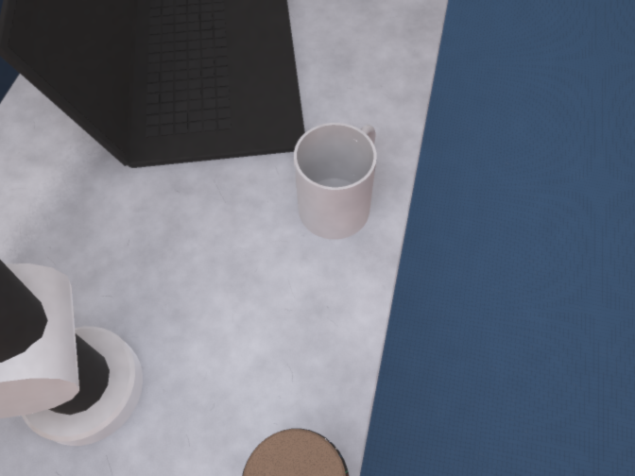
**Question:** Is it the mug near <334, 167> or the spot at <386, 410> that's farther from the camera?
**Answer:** the spot at <386, 410>

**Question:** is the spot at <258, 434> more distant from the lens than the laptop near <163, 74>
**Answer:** no

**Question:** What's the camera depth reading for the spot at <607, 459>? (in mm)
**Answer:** approximately 1396 mm

